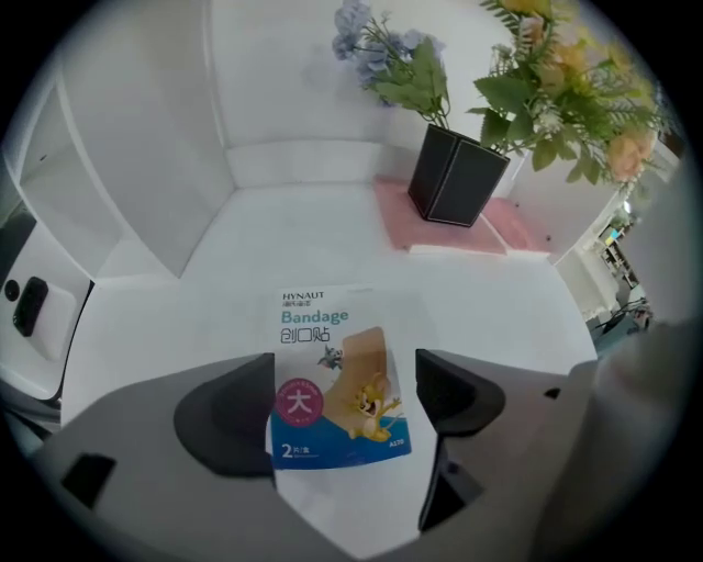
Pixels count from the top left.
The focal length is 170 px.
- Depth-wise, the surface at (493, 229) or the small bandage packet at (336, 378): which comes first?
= small bandage packet at (336, 378)
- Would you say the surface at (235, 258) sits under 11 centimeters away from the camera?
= Nope.
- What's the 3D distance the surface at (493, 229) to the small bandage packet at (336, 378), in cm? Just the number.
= 34.2
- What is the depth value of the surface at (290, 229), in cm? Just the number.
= 20.8
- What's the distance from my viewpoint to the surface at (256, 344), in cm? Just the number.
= 12.4
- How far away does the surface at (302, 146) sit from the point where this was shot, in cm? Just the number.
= 24.3
